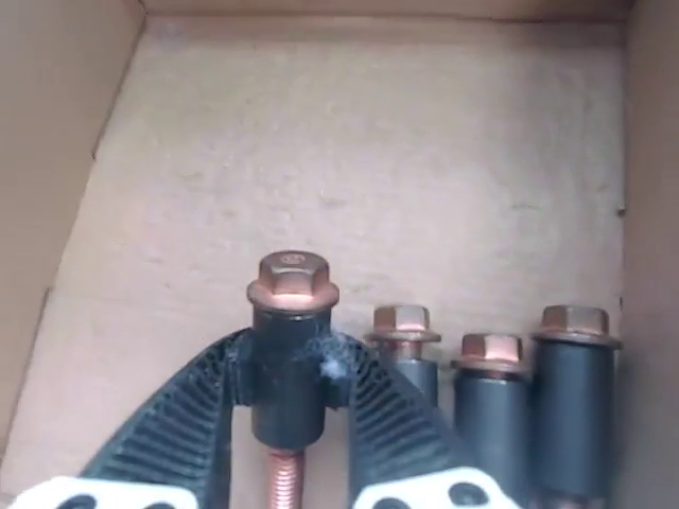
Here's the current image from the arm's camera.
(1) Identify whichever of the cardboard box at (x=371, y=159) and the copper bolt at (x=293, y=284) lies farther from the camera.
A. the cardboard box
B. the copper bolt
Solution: A
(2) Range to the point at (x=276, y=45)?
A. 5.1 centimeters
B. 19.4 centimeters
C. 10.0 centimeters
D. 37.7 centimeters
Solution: B
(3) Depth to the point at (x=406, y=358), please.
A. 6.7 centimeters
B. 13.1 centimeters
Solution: B
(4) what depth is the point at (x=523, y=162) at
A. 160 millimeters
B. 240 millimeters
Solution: A
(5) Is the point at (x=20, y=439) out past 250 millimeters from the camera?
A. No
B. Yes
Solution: A
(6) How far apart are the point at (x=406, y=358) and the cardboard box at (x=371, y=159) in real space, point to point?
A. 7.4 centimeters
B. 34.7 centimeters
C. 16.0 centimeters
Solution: A
